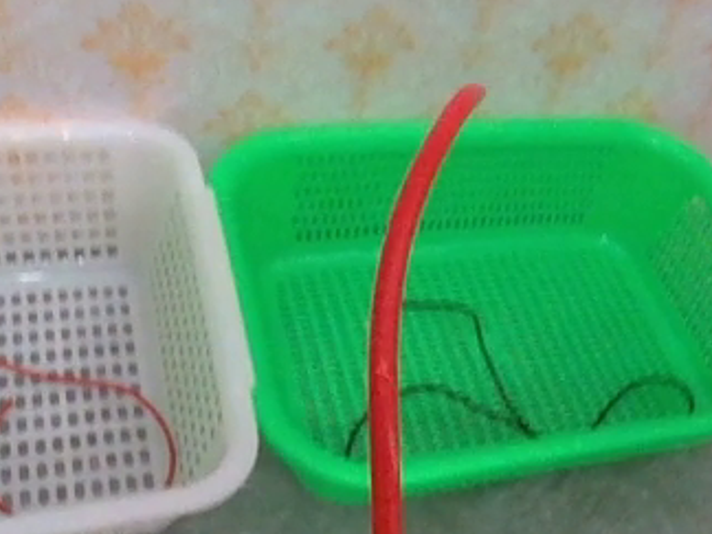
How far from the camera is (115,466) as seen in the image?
50.3cm

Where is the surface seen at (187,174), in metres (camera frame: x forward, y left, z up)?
(0.527, 0.100, 0.054)

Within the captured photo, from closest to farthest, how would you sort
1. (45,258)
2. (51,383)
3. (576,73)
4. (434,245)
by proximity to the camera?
(51,383) < (45,258) < (576,73) < (434,245)

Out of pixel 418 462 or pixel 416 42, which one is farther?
pixel 416 42

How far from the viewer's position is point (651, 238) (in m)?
0.672

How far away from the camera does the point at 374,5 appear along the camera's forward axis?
20.97 inches

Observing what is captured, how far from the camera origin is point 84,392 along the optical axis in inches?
20.83

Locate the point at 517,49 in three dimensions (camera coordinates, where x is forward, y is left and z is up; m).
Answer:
(0.587, -0.109, 0.145)

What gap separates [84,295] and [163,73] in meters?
0.155

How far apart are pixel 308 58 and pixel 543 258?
0.814ft

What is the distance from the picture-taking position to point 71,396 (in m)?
0.528

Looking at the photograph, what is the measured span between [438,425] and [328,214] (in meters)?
0.170

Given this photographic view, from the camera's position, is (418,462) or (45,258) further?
(45,258)

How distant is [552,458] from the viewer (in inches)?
17.56

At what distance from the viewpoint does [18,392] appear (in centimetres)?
52.0

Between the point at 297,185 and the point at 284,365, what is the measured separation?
12.3 centimetres

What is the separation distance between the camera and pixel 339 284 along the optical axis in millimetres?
622
